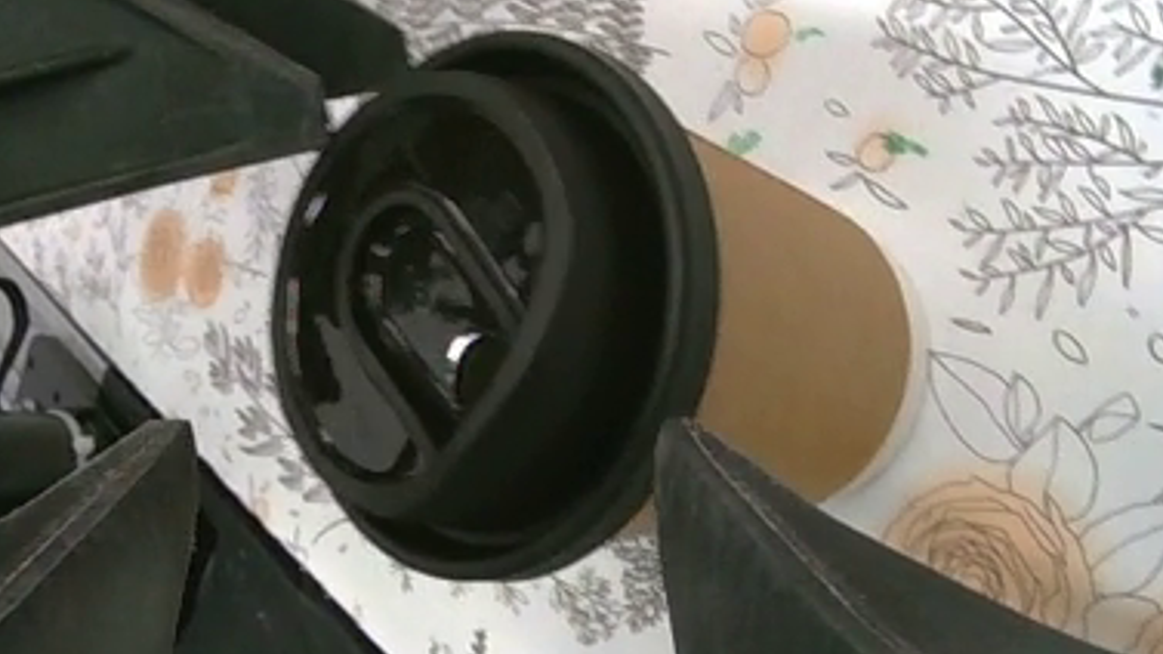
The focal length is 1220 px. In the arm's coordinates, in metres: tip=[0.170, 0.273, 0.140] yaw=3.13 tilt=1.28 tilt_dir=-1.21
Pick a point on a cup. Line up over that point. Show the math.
Cup: at (525, 276)
Where the gripper would land: (597, 468)
Gap right in the image ~ -0.005 m
Gap up in the image ~ 0.027 m
Image right, in the arm's axes = (cos(yaw), sin(yaw)) = (cos(3.13), sin(3.13)) = (-1.000, 0.012)
Image up, in the arm's axes = (-sin(yaw), cos(yaw)) = (-0.012, -1.000)
Move = gap right * image right + gap up * image up = -0.005 * (-1.000, 0.012) + 0.027 * (-0.012, -1.000) = (0.005, -0.027) m
Goal = tip + move = (0.170, 0.273) + (0.005, -0.027) = (0.175, 0.246) m
Distance to move = sqrt(0.005**2 + (-0.027)**2) = 0.027 m
Lined up before the move (within 0.02 m)? 0.027 >= 0.02, so no
